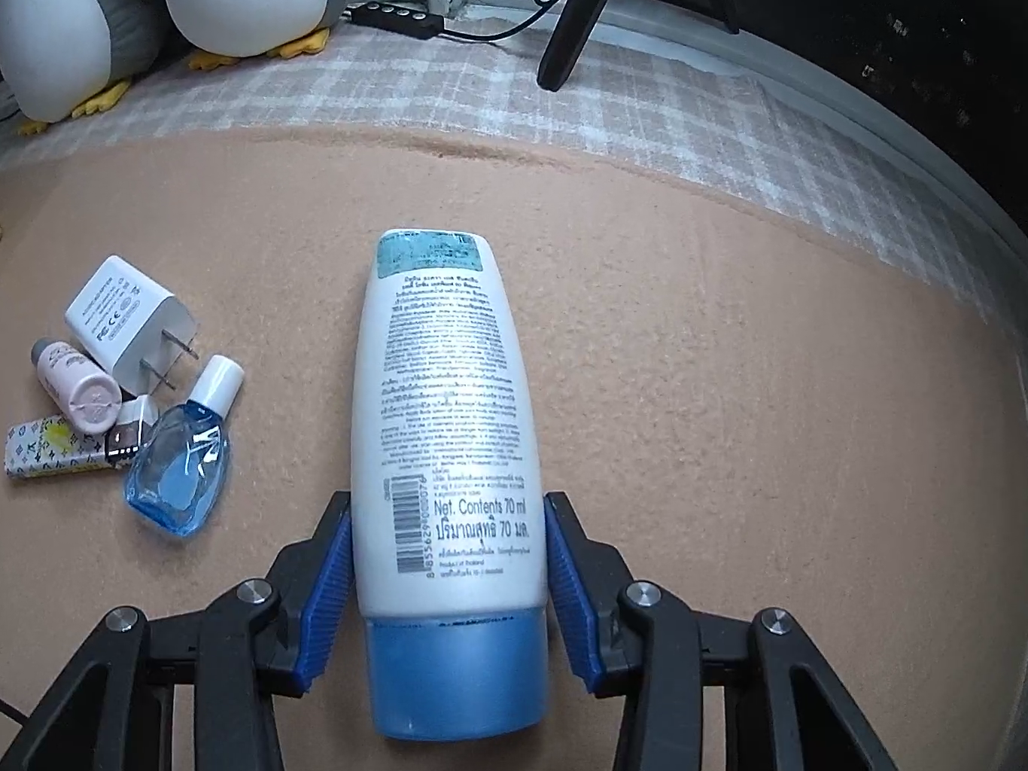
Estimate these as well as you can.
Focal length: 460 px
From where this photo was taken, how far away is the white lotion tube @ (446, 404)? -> roughly 10.6 centimeters
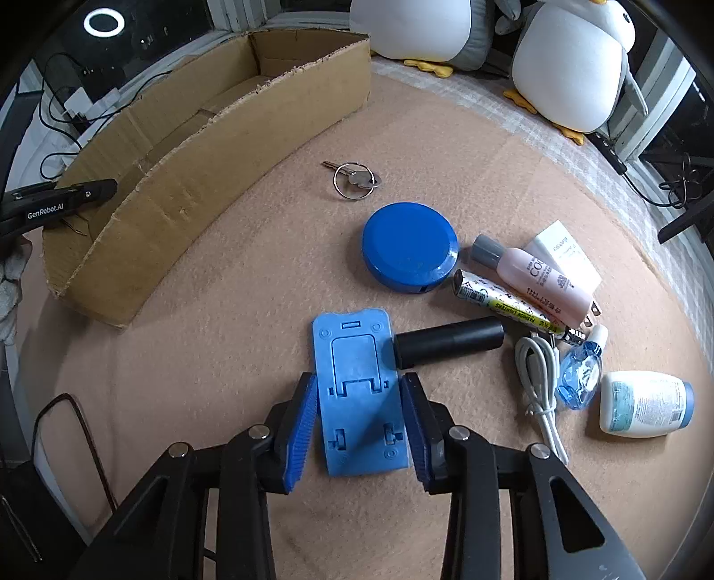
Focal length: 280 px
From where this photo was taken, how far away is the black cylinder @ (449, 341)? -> roughly 11.7 centimeters
